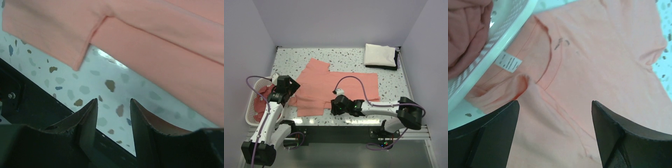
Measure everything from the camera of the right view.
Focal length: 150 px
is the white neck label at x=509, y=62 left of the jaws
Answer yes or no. yes
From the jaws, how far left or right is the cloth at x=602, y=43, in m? right: 0.094 m
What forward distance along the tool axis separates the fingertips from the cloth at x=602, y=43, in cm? 18.5 cm
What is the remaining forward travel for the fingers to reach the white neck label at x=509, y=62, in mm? 97 mm
